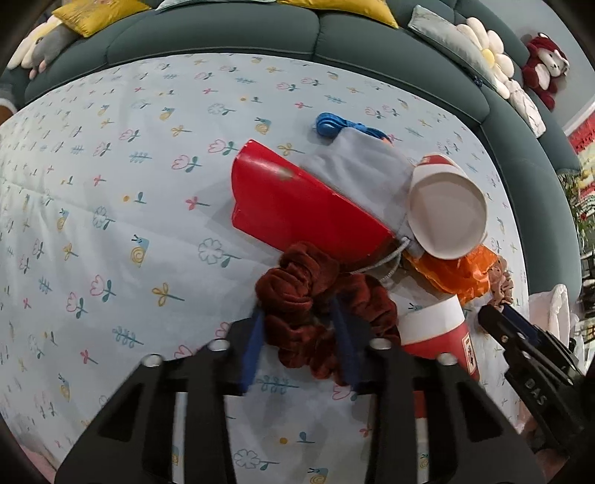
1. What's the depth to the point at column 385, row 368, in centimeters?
6.4 cm
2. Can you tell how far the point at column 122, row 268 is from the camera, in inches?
4.6 in
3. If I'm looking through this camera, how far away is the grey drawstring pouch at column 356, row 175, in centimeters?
13.6 cm
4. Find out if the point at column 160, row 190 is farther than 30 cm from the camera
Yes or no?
No
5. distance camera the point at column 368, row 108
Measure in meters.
0.211 m
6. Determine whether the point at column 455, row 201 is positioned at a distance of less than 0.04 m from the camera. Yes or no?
No
